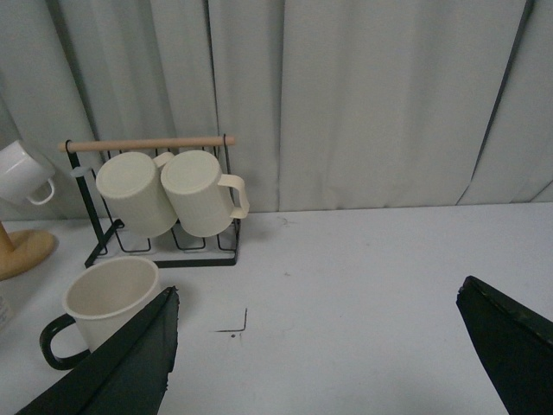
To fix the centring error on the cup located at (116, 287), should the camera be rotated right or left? left
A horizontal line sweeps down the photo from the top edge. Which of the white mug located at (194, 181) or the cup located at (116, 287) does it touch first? the white mug
